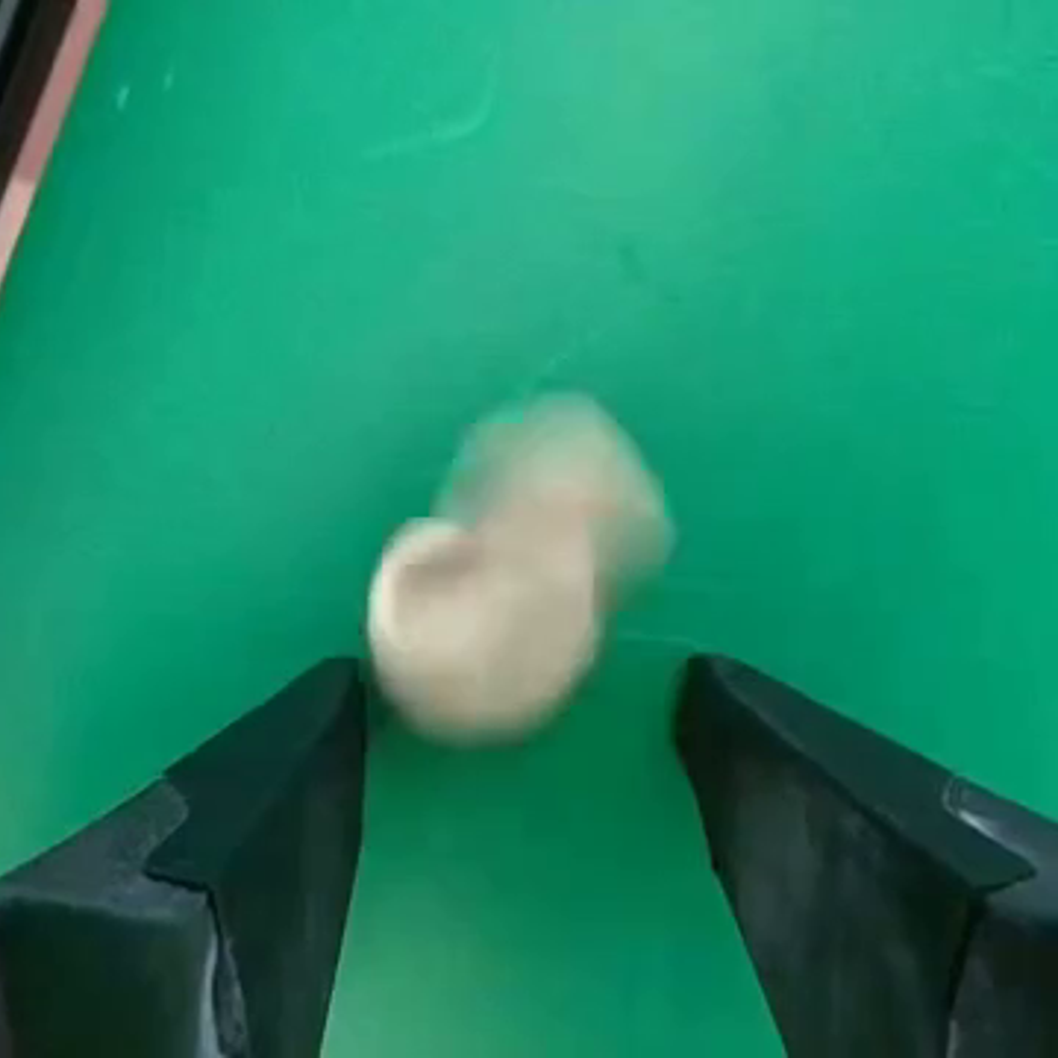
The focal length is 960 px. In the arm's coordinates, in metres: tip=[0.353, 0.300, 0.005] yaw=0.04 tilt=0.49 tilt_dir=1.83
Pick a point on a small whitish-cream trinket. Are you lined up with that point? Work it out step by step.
Small whitish-cream trinket: at (509, 574)
Where the gripper would land: (526, 704)
Offset right in the image ≈ -0.001 m
Offset up in the image ≈ 0.014 m
Image right, in the arm's axes = (cos(yaw), sin(yaw)) = (cos(0.04), sin(0.04)) = (0.999, 0.040)
Image up, in the arm's axes = (-sin(yaw), cos(yaw)) = (-0.040, 0.999)
Move = offset right × image right + offset up × image up = -0.001 × (0.999, 0.040) + 0.014 × (-0.040, 0.999) = (-0.002, 0.014) m
Goal = tip + move = (0.353, 0.300) + (-0.002, 0.014) = (0.351, 0.314) m
Distance to move = √((-0.002)² + 0.014²) = 0.014 m
Lined up (within 0.02 m)? 0.014 < 0.02, so yes
